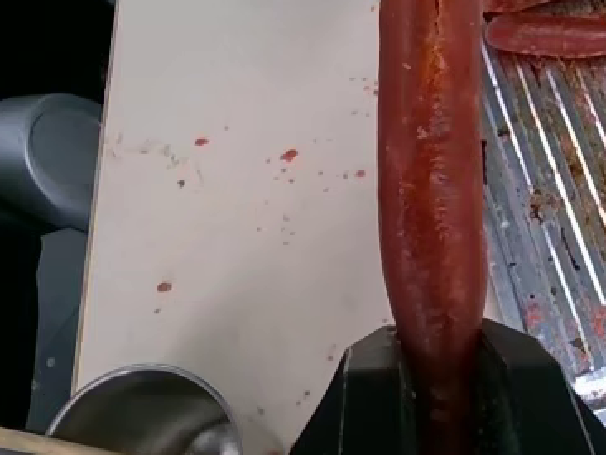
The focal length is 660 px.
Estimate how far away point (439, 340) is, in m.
0.086
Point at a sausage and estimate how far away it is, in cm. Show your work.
Location: (532, 33)
Edges: (592, 57), (593, 16)
Size in the image = √((593 − 592)² + (57 − 16)²) = 41 px
True size ≈ 1.7 cm
Depth = focal length × true size ÷ size in the image = 660 × 1.7 ÷ 41 = 27.4 cm
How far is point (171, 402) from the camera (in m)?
0.230
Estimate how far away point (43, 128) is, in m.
0.444
